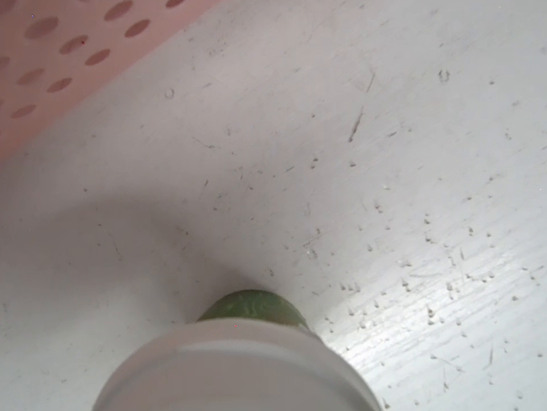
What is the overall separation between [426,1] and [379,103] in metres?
0.03

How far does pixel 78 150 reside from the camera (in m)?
0.14

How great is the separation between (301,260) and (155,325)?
0.06 meters

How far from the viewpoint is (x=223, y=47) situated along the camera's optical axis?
0.453 feet

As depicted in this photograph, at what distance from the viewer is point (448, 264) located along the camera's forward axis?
146 mm

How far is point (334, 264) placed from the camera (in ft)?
0.48

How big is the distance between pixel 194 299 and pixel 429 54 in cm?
11.7

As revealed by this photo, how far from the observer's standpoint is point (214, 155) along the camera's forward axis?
14.2 cm

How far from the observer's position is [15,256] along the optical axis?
145 millimetres

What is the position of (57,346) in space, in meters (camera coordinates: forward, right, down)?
(0.148, -0.090, 0.055)

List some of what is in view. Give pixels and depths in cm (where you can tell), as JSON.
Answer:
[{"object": "white foil lid", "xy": [236, 374]}, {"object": "white counter", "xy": [523, 138], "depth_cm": 14.2}]

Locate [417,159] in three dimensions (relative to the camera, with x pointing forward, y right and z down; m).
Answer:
(0.142, 0.050, -0.015)

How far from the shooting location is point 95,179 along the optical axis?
0.466 feet

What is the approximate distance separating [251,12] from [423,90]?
0.06m

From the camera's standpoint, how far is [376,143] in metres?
0.14
